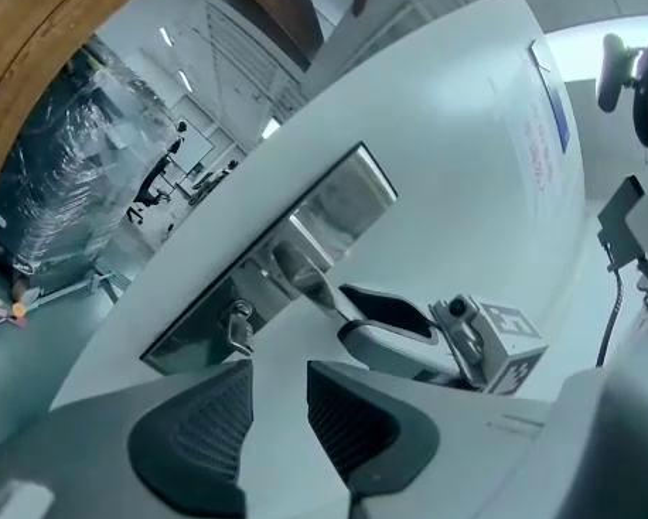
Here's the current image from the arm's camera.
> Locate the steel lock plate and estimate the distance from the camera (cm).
column 293, row 248, 19.3 centimetres
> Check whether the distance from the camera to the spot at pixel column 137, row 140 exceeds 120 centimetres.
No.
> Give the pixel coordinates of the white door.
column 449, row 143
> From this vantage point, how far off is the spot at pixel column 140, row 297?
~16.1 centimetres.
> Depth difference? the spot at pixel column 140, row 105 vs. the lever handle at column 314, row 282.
~26.5 centimetres.
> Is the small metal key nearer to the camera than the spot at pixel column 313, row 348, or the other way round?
The small metal key.
